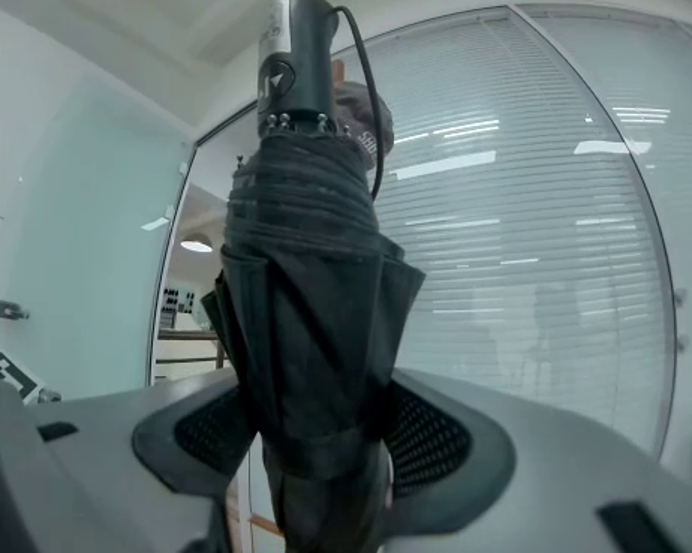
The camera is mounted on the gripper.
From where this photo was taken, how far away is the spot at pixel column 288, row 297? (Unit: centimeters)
Estimated at 6.9 centimeters.
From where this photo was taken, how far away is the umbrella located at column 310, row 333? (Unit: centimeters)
Estimated at 7.2 centimeters.
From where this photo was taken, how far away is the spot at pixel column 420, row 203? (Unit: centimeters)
Estimated at 53.2 centimeters.
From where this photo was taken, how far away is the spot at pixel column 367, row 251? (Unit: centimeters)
Estimated at 7.6 centimeters.
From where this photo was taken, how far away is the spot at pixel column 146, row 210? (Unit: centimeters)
Estimated at 96.4 centimeters.
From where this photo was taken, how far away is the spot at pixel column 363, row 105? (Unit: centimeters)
Estimated at 27.6 centimeters.
